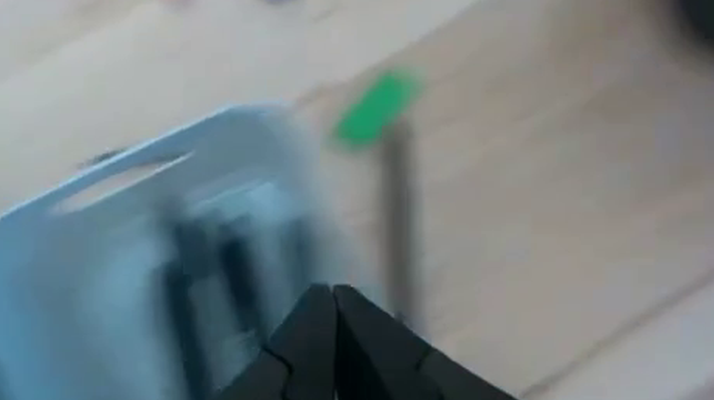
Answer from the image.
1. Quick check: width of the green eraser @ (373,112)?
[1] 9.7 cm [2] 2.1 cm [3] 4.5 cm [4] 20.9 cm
2
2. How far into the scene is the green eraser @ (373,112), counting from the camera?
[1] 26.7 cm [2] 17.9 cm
1
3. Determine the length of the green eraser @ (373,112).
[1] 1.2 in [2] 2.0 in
2
